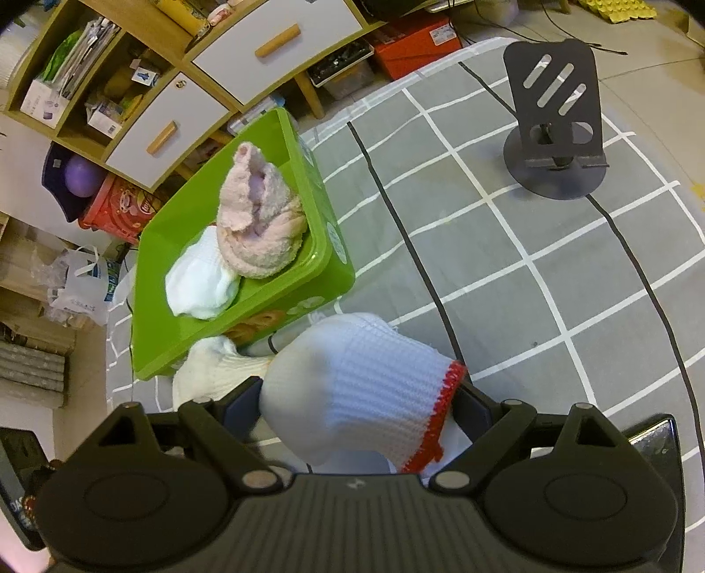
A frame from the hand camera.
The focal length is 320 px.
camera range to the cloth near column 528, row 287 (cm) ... 19.5
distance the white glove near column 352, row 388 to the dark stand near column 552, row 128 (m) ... 0.189
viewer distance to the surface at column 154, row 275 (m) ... 0.358
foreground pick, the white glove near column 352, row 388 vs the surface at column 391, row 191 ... white glove near column 352, row 388
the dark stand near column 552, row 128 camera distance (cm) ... 15.3
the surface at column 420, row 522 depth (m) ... 0.044
